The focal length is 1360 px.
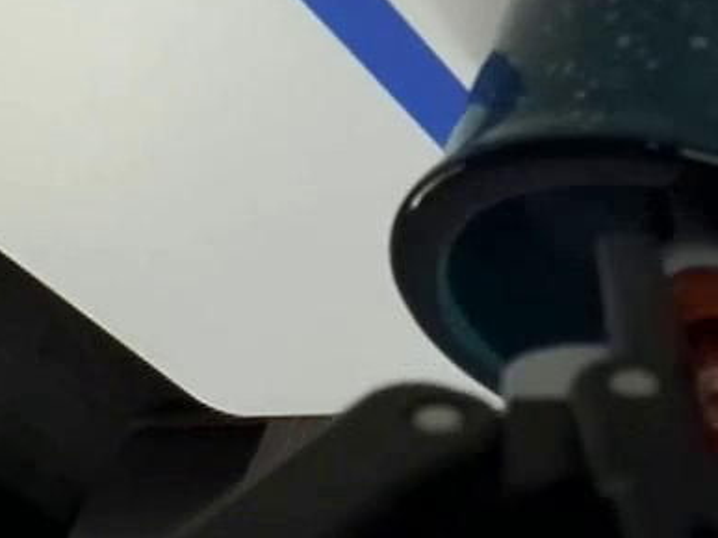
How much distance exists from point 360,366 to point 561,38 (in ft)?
1.03

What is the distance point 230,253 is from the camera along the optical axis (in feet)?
1.55

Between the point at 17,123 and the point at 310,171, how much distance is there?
0.11 m

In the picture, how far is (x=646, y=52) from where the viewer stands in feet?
0.64

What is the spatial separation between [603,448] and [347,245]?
323mm

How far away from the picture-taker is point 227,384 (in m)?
0.58

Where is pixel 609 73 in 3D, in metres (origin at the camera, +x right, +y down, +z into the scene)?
(0.037, -0.029, 0.194)

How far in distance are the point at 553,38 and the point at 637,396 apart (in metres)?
0.10

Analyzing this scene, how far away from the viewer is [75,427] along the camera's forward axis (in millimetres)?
3250

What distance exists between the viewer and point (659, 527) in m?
0.10

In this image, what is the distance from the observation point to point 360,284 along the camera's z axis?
456 millimetres

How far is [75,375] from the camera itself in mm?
3015

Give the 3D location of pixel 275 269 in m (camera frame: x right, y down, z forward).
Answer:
(-0.028, 0.000, 0.471)

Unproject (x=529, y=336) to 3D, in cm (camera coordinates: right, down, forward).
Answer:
(2.9, 1.1, 23.2)

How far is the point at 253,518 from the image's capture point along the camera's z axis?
10.8 centimetres

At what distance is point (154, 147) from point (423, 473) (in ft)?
1.08

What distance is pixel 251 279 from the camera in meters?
0.48
